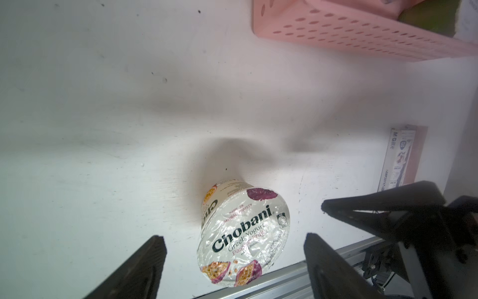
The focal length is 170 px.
Moving straight along its axis, the tool tip reaches the level of the basket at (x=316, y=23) after 0.100 m.
The lateral correction needed for the basket is to the right.
The estimated depth of the yogurt cup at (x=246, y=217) from the camera is 0.140 m.
